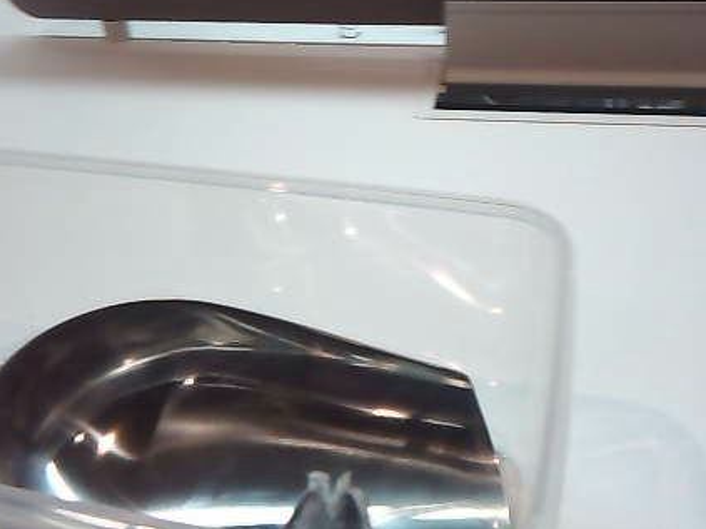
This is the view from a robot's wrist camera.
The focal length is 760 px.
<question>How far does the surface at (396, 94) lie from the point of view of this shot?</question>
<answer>58.8 cm</answer>
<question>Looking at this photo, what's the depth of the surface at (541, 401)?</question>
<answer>31.1 cm</answer>
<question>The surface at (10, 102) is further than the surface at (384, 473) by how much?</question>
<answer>34.9 cm</answer>
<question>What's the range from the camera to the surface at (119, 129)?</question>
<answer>55.3 cm</answer>
